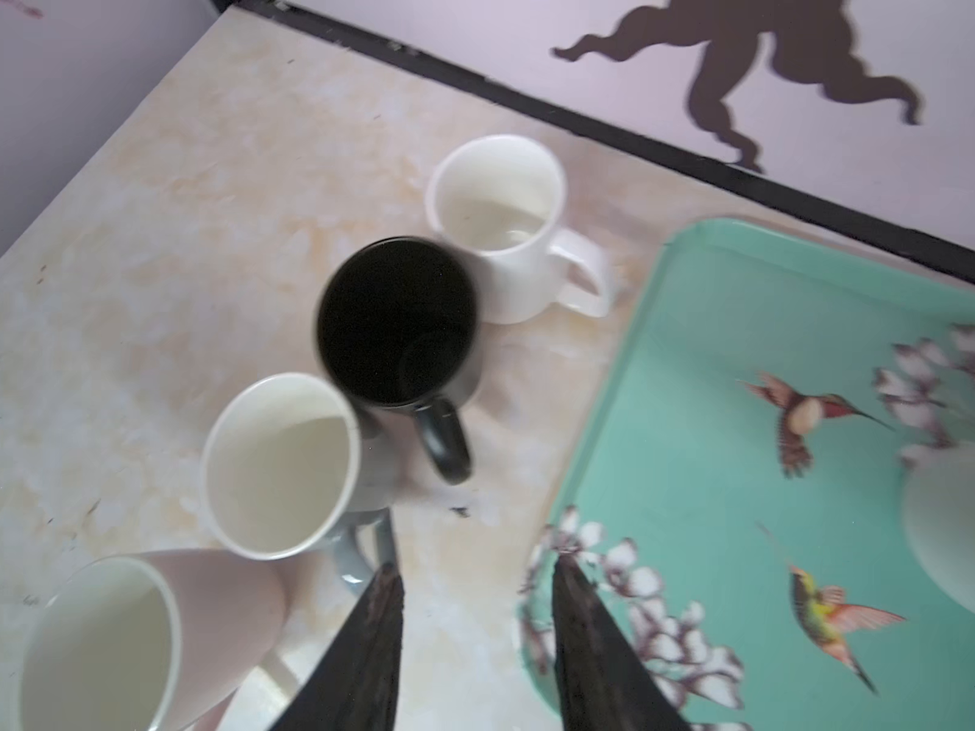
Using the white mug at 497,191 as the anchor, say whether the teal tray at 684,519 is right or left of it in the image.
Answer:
Right
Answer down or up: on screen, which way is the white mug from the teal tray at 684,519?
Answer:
Up
